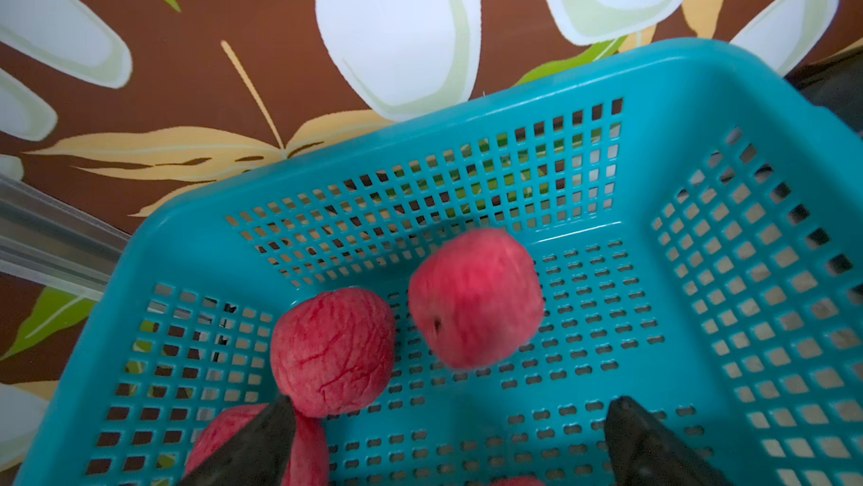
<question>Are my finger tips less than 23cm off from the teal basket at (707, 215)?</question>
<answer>yes</answer>
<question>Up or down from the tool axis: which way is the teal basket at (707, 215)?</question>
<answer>up</answer>
